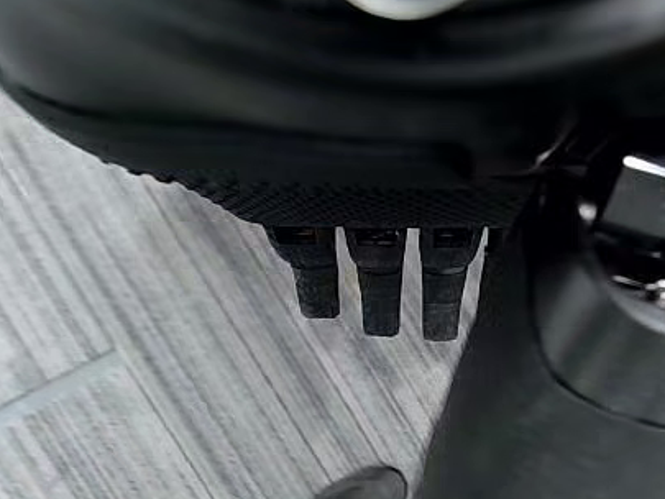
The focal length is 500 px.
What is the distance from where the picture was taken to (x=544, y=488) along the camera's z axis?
2.47 inches

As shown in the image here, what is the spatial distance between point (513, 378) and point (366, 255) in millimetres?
76

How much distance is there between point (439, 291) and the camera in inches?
5.57

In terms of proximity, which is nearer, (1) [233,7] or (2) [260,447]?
(1) [233,7]

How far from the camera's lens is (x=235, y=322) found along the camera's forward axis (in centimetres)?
49.5

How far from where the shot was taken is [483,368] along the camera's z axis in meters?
0.069

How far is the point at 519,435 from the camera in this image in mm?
63

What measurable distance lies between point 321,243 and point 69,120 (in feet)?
0.234

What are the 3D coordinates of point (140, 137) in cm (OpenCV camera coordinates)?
(-2.2, -1.3, 6.8)

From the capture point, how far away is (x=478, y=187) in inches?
2.75

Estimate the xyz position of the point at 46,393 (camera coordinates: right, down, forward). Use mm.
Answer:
(-249, 130, 481)

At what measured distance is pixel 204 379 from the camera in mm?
484

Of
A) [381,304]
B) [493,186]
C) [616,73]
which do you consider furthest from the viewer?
[381,304]

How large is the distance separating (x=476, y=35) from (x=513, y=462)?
0.054 meters

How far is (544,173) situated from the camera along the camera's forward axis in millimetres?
61

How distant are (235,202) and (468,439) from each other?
0.180 ft

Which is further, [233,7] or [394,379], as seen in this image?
[394,379]

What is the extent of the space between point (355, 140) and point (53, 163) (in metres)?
0.524

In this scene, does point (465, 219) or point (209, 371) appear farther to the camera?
point (209, 371)

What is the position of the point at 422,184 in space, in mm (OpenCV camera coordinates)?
(12, -9, 68)

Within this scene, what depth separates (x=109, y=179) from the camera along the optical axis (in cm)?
51.7

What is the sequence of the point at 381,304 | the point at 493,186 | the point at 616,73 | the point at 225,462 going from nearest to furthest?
the point at 616,73, the point at 493,186, the point at 381,304, the point at 225,462

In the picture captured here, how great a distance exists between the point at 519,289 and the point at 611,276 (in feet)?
0.038
